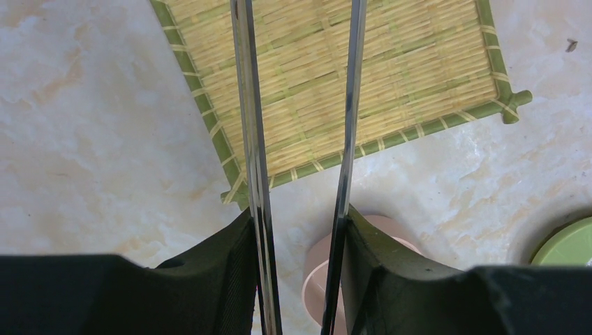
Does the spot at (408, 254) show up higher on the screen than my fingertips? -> No.
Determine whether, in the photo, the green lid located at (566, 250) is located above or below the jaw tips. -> Below.
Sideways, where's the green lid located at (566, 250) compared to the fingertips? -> 22 cm to the right.
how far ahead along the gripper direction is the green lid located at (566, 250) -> 3 cm.
